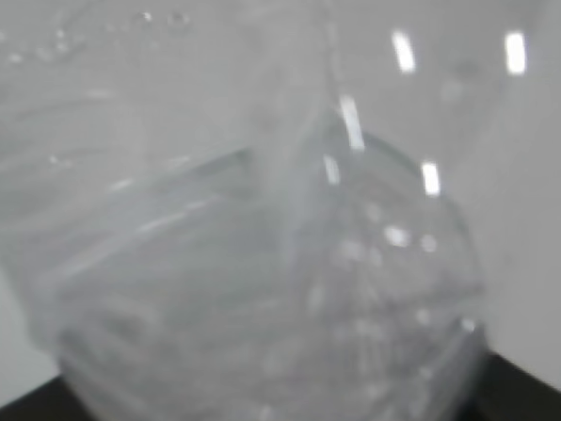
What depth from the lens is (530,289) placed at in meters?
0.250

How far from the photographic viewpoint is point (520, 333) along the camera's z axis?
245 millimetres

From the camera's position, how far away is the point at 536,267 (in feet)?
0.828

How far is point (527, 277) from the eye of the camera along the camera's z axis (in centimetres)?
25.2

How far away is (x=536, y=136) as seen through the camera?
0.880 ft

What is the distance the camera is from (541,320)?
9.68 inches

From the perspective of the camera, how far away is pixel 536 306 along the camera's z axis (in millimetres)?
248
